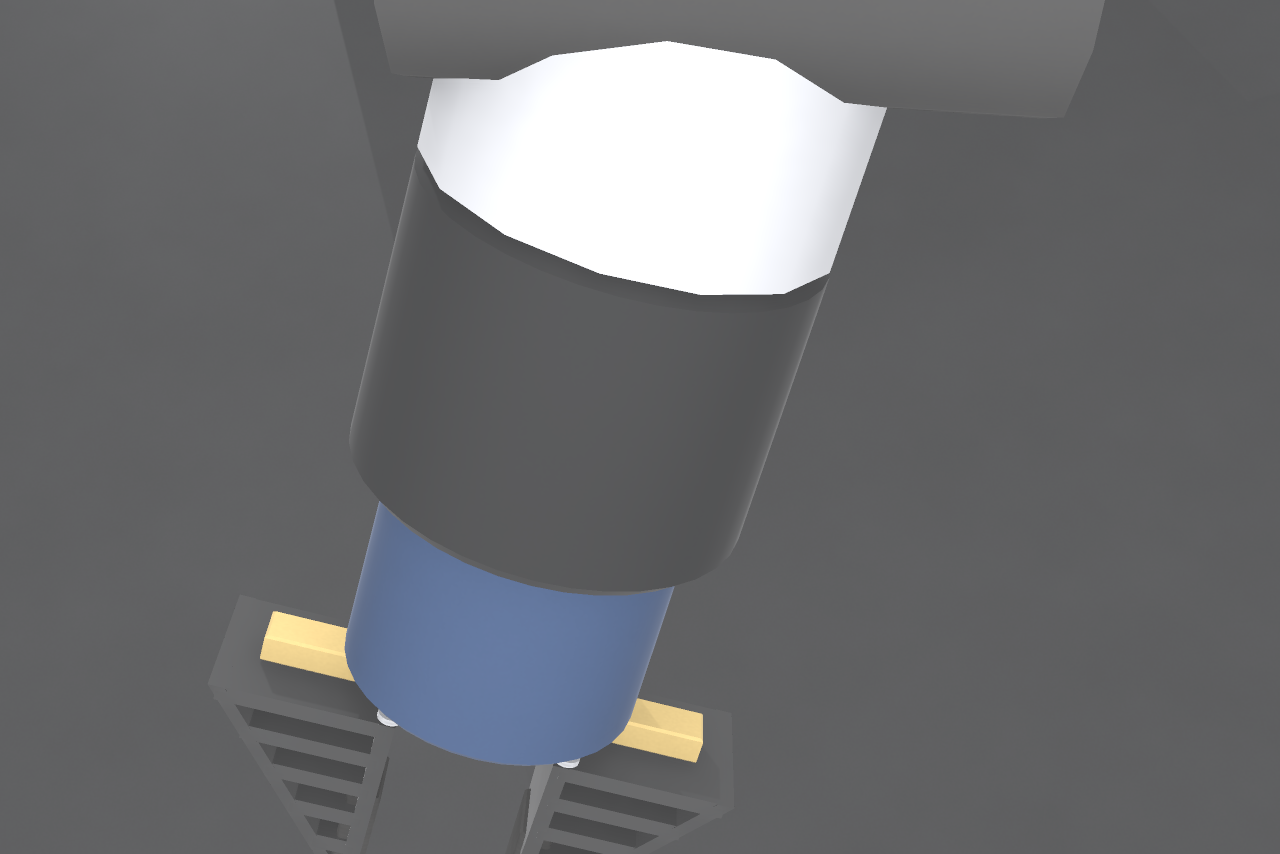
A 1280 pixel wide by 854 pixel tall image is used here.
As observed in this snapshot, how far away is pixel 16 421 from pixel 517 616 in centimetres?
43.0

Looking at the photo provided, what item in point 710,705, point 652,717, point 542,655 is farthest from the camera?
point 710,705

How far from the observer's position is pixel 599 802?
15.87 inches

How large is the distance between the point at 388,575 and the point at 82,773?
1.119 ft

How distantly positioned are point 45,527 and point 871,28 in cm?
49.4

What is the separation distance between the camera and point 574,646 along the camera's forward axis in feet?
1.21

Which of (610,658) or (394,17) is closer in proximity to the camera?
(394,17)

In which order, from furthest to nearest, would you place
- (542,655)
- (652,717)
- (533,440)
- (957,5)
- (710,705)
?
1. (710,705)
2. (652,717)
3. (542,655)
4. (533,440)
5. (957,5)

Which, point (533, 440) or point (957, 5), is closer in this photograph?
point (957, 5)

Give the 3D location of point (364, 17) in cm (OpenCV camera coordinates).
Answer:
(-11.2, -16.6, 83.7)

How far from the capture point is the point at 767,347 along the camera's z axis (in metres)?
0.34

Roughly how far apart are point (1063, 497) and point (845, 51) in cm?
45.1

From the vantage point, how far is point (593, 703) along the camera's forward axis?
0.38 metres

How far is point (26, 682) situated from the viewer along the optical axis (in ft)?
2.27

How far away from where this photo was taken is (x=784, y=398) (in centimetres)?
36.0

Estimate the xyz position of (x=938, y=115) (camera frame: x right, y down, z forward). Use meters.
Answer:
(0.118, -0.123, 0.817)

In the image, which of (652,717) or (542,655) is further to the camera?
(652,717)

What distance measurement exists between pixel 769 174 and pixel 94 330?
19.39 inches

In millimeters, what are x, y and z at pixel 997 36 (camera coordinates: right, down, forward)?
(52, -56, 298)

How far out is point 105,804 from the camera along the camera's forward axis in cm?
67.0

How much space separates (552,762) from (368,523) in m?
0.35

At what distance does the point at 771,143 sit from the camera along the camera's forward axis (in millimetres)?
317

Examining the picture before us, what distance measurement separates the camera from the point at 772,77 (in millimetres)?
310
